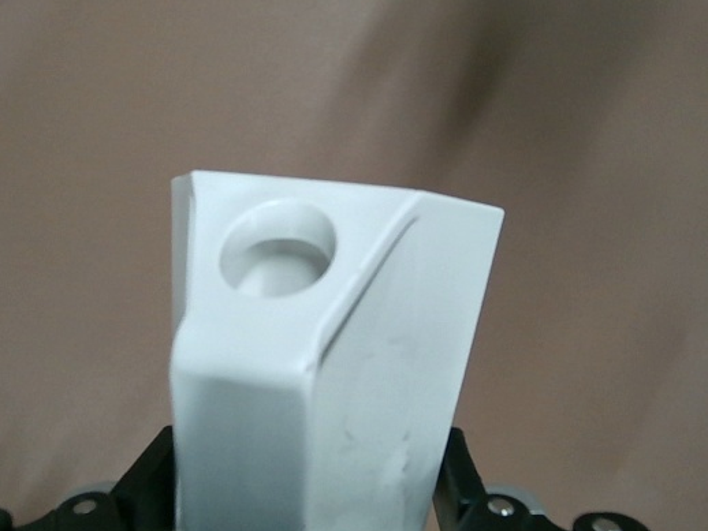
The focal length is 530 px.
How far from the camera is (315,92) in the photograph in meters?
0.537

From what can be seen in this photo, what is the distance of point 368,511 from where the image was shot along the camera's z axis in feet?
0.447

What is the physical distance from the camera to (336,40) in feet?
1.772

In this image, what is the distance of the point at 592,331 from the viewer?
57.7 cm

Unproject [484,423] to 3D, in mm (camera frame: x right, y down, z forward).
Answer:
(137, 167, 559)

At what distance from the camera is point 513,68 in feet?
1.861

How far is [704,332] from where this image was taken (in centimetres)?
59.7

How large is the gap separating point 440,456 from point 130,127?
473mm

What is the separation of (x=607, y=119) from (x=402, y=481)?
55.7 cm

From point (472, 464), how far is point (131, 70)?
512 millimetres

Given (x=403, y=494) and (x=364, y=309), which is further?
(x=403, y=494)

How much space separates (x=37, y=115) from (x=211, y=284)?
19.93 inches

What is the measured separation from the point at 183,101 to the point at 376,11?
218 mm

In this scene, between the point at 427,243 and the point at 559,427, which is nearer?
the point at 427,243

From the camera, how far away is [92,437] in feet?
1.650

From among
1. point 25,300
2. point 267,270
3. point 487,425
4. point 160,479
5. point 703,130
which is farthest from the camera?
point 703,130

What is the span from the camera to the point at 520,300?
1.856 ft

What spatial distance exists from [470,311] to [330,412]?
5.2 cm

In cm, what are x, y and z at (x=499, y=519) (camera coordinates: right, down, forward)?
(3.0, 5.2, 10.8)

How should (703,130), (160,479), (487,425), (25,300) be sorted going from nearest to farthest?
(160,479), (25,300), (487,425), (703,130)

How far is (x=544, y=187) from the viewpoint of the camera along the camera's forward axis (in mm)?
571

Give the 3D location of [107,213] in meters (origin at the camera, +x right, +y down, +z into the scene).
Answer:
(-0.239, -0.050, 0.507)

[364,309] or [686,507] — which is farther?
[686,507]
